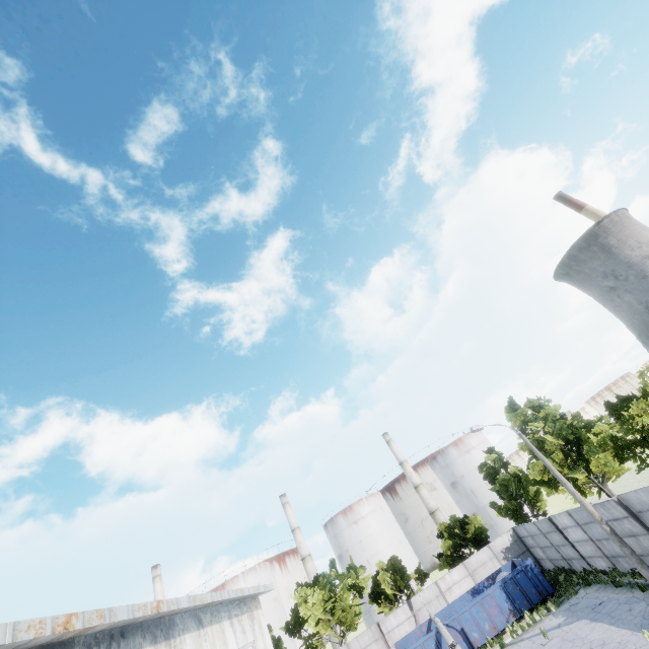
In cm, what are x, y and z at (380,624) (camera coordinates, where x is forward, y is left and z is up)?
(2797, -485, -2583)

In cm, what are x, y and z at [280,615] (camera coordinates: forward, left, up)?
(5569, 757, -4986)

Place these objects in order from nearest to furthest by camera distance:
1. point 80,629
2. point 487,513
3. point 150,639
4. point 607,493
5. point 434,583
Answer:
point 80,629, point 150,639, point 607,493, point 434,583, point 487,513

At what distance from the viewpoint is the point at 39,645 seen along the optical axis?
3916 mm

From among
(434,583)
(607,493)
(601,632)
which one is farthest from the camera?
(434,583)

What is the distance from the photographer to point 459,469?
203 feet

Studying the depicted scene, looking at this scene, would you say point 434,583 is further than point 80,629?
Yes

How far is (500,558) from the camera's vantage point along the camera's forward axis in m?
29.6

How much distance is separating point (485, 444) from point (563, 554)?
4194 centimetres

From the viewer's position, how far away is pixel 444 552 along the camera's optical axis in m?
31.8

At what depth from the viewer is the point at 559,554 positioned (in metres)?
25.1

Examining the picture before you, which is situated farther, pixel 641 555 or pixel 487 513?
pixel 487 513

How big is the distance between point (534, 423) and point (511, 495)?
13797 millimetres

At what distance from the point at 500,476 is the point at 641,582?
53.1ft

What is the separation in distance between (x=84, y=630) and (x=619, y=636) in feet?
70.2

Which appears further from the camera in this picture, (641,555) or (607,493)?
(607,493)

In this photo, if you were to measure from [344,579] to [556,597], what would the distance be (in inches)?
824

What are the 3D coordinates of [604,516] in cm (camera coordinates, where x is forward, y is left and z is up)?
(1839, -1589, -1089)

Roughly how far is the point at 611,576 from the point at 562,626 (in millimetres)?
4190

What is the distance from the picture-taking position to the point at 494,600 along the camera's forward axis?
898 inches

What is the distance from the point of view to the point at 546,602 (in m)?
22.5

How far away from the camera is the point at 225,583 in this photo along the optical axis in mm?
55594

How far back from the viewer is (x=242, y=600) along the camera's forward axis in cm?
965
